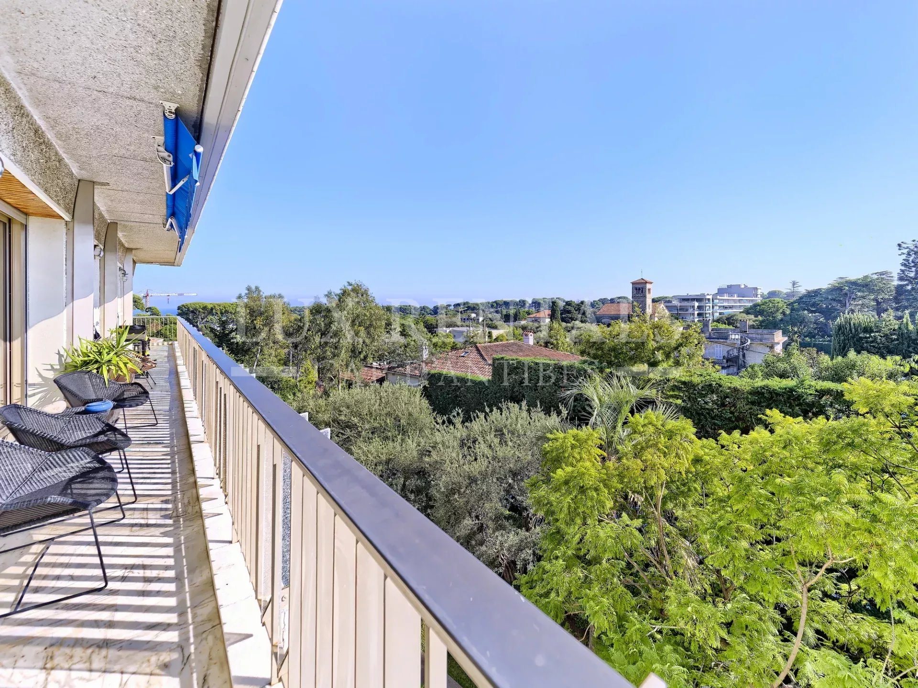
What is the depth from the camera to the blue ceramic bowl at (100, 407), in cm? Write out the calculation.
Edge pixels: (83, 409), (114, 405)
Actual size across the view ≈ 21.5 cm
Apparent size = √((114 - 83)² + (409 - 405)²) = 31 px
Focal length ≈ 430 px
Depth = focal length × actual size / apparent size = 430 × 21.5 / 31 = 298.2 cm
